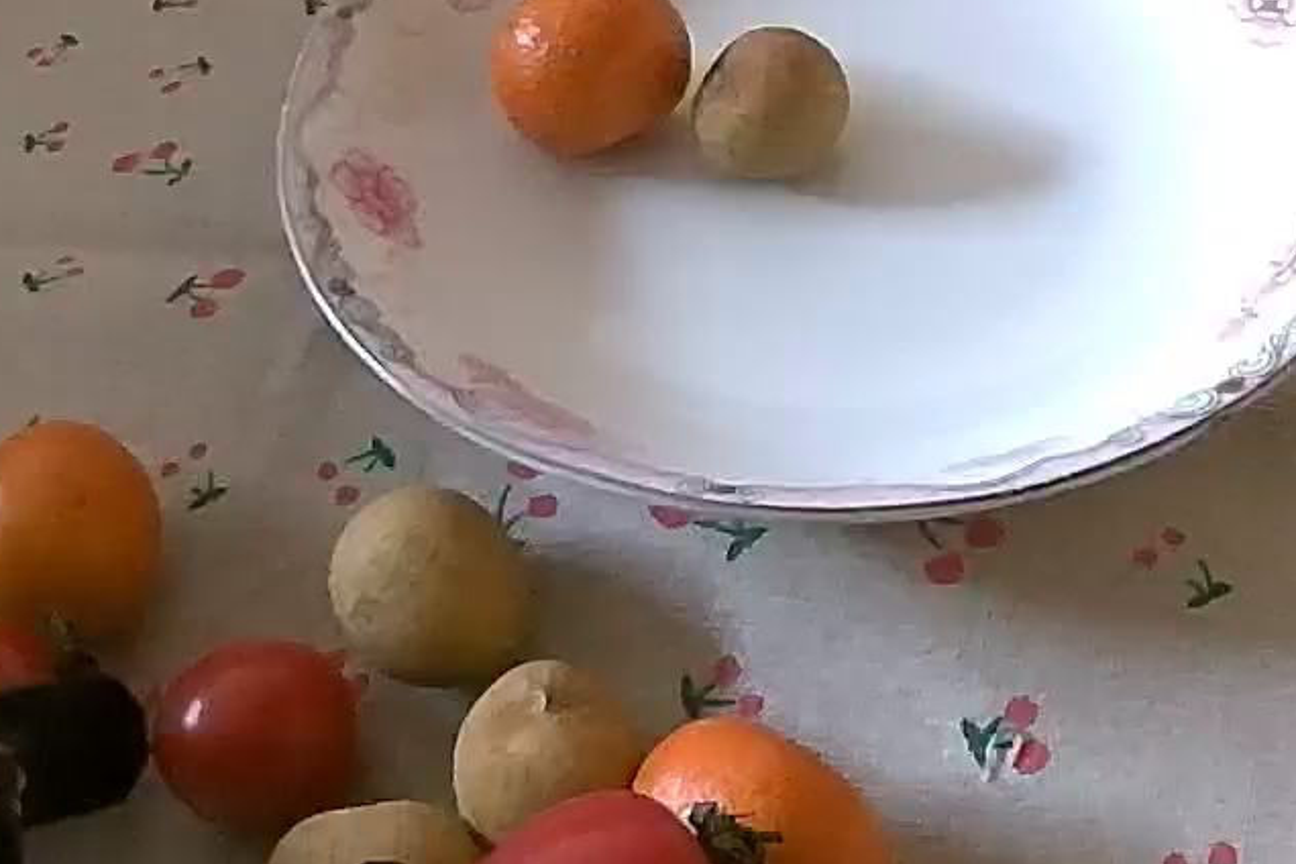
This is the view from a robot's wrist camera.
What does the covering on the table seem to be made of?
Woven fabric
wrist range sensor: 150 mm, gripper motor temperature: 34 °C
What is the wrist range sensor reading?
150 mm
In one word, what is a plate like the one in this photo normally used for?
Serving
What's the grasp width for the brown fruit near (771, 104) in metres? Format: JSON
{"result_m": 0.027}
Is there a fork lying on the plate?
No, there isn't.
